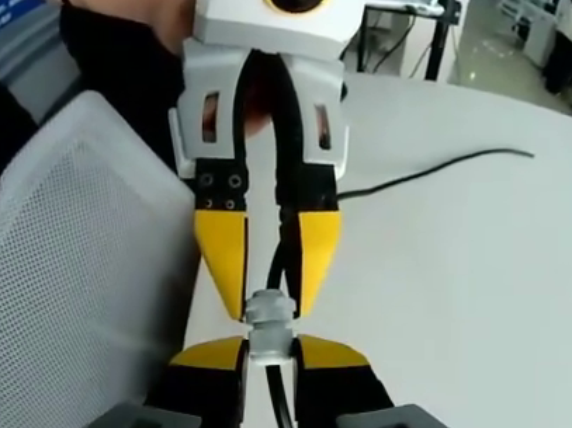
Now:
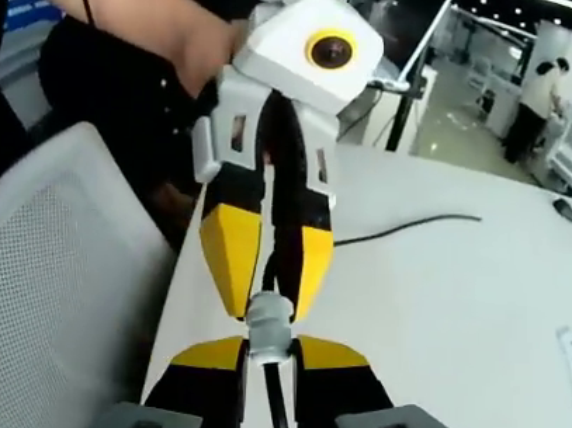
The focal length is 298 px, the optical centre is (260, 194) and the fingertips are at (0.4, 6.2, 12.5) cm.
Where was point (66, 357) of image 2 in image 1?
[107, 325]
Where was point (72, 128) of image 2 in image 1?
[77, 99]
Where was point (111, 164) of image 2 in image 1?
[125, 128]
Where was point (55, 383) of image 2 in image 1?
[99, 353]
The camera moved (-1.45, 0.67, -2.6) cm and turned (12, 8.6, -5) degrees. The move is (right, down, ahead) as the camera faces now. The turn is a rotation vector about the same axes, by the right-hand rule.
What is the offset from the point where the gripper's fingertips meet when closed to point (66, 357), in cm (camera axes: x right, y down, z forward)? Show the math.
Same point in image 1: (107, 325)
Lens distortion: too large to triangulate
Depth ~ 20.1 cm
Right of the camera ~ -17.8 cm
Down from the camera ~ 15.0 cm
From the fingertips = (right, down, depth) - fingertips = (-17.8, 15.0, 20.1) - (0.4, 6.2, 12.5) = (-18.2, 8.8, 7.6) cm
Between the fingers? no
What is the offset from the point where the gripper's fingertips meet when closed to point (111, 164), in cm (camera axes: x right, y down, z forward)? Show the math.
Same point in image 1: (125, 128)
Lens distortion: too large to triangulate
Depth ~ 29.2 cm
Right of the camera ~ -16.0 cm
Down from the camera ~ -3.2 cm
From the fingertips = (right, down, depth) - fingertips = (-16.0, -3.2, 29.2) - (0.4, 6.2, 12.5) = (-16.4, -9.4, 16.7) cm
Between the fingers? no
